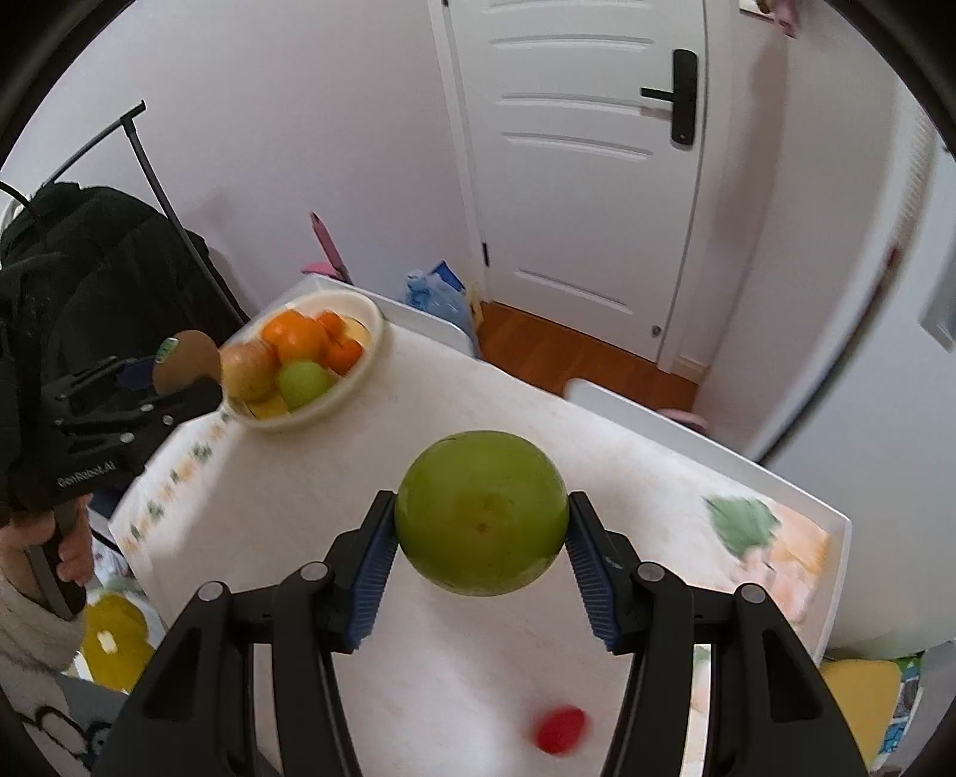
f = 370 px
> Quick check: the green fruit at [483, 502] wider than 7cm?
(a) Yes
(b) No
b
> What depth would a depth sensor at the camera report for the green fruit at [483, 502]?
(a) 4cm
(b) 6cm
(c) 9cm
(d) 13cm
c
